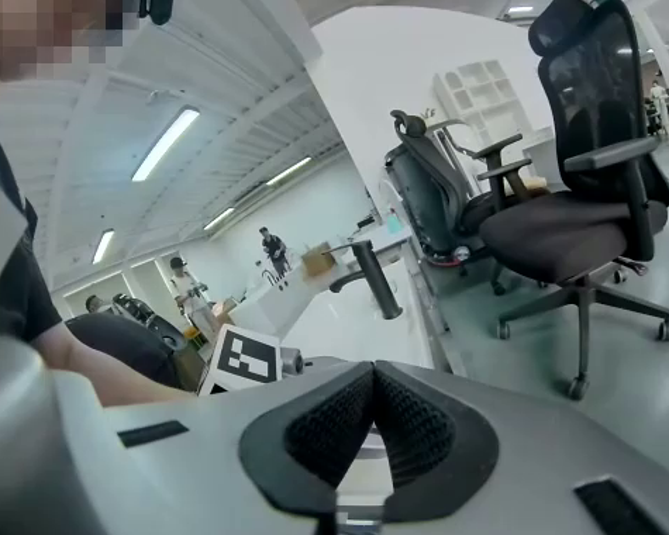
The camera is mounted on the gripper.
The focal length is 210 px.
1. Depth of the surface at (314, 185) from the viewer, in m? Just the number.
5.07
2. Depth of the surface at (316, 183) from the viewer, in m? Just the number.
5.05
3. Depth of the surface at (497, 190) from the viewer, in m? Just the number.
0.73
